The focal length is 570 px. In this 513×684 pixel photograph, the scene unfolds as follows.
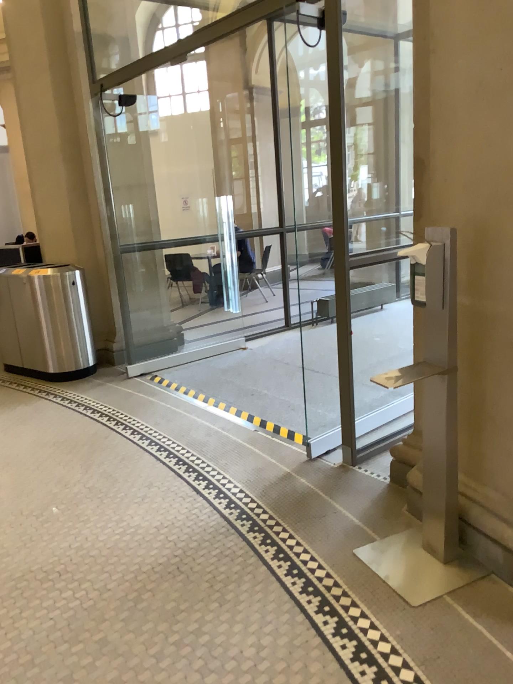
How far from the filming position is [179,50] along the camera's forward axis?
370 cm

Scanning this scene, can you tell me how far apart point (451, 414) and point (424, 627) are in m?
0.76

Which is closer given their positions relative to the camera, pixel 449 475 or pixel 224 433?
pixel 449 475

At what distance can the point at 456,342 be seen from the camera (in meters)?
2.30

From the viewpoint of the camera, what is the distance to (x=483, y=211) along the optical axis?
2.08m

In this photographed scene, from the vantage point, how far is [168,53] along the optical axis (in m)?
3.75

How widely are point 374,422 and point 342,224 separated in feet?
4.65

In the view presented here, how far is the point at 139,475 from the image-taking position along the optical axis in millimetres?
3250

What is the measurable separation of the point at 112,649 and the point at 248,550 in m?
0.71

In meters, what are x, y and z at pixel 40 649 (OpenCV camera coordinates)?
(-0.77, 1.10, 2.02)

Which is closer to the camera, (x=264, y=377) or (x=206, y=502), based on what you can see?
(x=206, y=502)

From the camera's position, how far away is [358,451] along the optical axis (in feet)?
10.9

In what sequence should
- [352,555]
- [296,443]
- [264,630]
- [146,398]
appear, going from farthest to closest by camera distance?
[146,398] → [296,443] → [352,555] → [264,630]

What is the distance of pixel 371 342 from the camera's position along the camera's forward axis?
498 centimetres

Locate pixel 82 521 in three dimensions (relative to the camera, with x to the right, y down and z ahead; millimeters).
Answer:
(-869, 900, 2816)

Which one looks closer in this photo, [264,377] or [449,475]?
[449,475]

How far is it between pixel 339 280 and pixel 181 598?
167cm

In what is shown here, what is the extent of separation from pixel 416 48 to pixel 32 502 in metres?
2.85

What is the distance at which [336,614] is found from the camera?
2.07 meters

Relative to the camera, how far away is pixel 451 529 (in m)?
2.30

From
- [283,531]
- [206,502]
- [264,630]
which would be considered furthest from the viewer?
[206,502]

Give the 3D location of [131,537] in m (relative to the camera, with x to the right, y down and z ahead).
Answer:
(-0.59, 0.92, 2.65)

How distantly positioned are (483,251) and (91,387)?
371 centimetres
